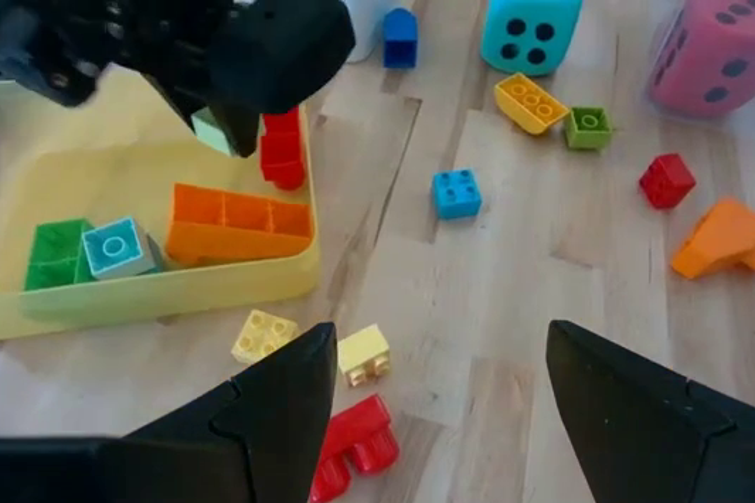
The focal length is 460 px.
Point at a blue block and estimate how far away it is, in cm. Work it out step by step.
Pixel: (455, 190)
Edges: (453, 172), (460, 217)
Apparent size = √((460 − 453)² + (217 − 172)²) = 46 px
Real size ≈ 3.6 cm
Depth = focal length × real size ÷ apparent size = 460 × 3.6 ÷ 46 = 36.0 cm
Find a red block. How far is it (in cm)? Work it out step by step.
Pixel: (666, 182)
Edges: (650, 165), (682, 197)
Apparent size = √((682 − 650)² + (197 − 165)²) = 45 px
Real size ≈ 3.6 cm
Depth = focal length × real size ÷ apparent size = 460 × 3.6 ÷ 45 = 36.8 cm
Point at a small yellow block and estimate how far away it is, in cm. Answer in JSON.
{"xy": [364, 363], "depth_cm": 28.0}
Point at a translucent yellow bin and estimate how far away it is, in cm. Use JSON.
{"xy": [106, 182], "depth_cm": 37.7}
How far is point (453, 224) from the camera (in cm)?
36.7
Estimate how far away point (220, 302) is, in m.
0.31
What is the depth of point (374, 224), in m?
0.36
